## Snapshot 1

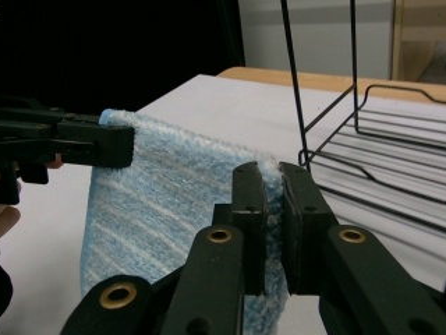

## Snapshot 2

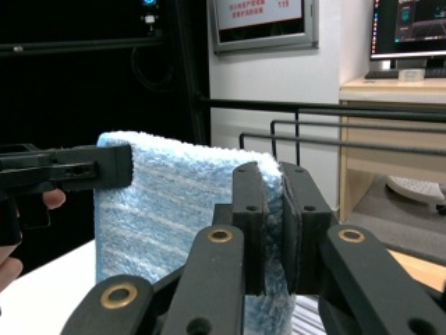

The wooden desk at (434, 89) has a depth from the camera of 113.0cm.
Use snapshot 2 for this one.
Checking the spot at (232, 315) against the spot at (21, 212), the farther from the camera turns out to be the spot at (21, 212).
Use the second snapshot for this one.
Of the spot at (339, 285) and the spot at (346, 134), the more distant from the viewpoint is the spot at (346, 134).
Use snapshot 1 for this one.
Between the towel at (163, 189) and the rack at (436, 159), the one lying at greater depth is the rack.
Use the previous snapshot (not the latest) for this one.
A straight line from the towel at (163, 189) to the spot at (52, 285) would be 21.4cm long.
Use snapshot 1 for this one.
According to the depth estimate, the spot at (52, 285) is 30.0cm from the camera.
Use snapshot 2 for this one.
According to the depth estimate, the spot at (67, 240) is 143.5cm from the camera.
